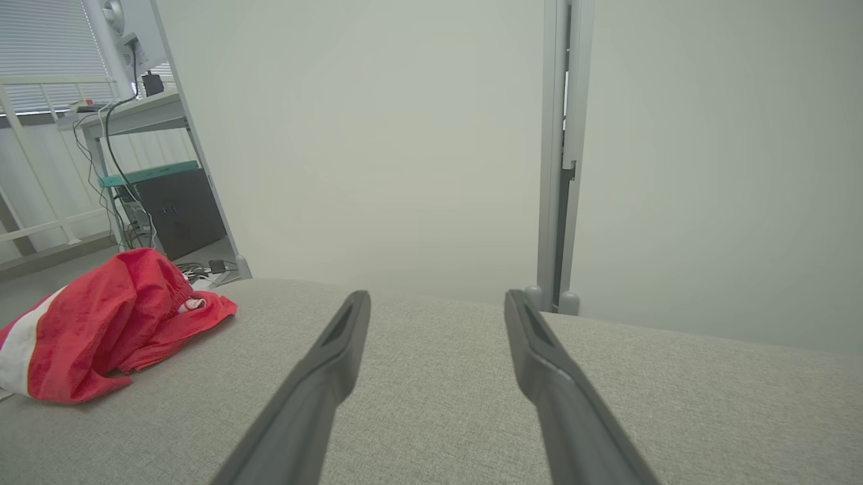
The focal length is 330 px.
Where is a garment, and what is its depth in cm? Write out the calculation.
Position in the image: (101, 324)
Endpoints: (74, 280), (135, 371)
Size in pixels = √((135 - 74)² + (371 - 280)²) = 110 px
Real size ≈ 11.4 cm
Distance from the camera = focal length × real size / size in pixels = 330 × 11.4 / 110 = 34.2 cm
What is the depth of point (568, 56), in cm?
53.9
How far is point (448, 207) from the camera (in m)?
0.739
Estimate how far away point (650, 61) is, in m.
0.483
